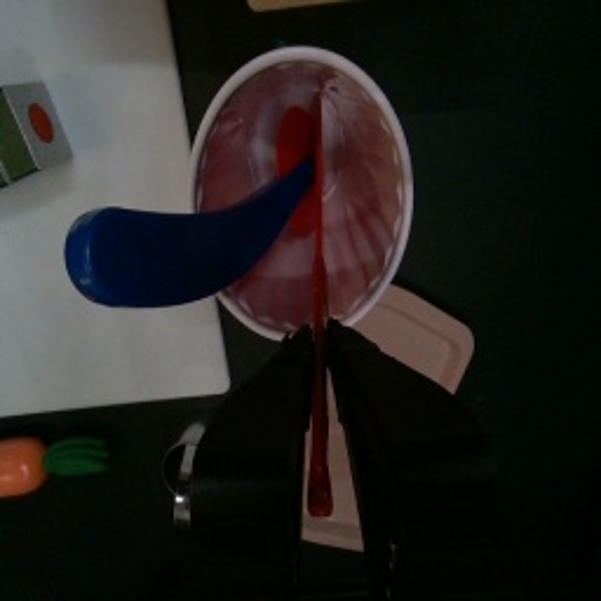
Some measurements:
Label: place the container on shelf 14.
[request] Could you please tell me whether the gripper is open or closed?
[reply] Closed on a red object
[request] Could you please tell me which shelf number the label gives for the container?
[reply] Shelf 14
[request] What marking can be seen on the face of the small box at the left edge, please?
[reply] A red-orange round spot
[request] how far away is the point at (62, 123) from the camera in this shot
[reply] 26.0 centimeters
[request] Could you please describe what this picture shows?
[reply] A black gripper holds a thin red item over a white-rimmed container that also has a blue-handled item in it, with a toy carrot, a small box and a white board nearby on a dark surface.
